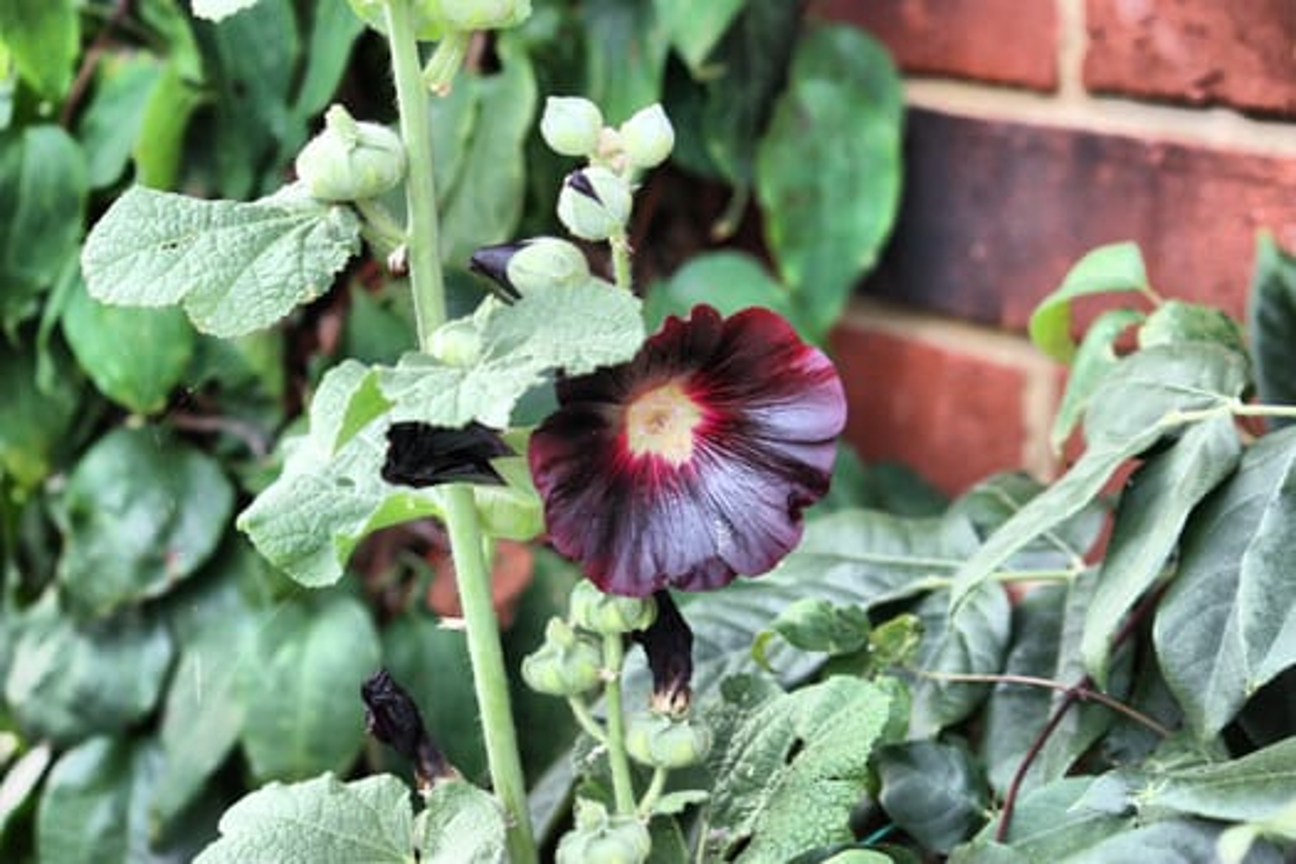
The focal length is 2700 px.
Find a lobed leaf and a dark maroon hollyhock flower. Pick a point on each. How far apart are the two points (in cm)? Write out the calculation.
Lobed leaf: at (218, 255), depth ≈ 69.2 cm
Dark maroon hollyhock flower: at (689, 455), depth ≈ 71.3 cm
Gap in the image plane ≈ 13.2 cm
Depth gap = 71.3 − 69.2 = 2.1 cm
Total distance = √(gap in the image plane² + depth gap²) = √(13.2² + 2.1²) = 13.4 cm
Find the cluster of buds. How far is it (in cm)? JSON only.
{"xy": [606, 161], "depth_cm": 73.2}
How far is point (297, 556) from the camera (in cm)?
76.5
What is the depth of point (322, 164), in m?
0.685
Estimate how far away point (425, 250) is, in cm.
70.3
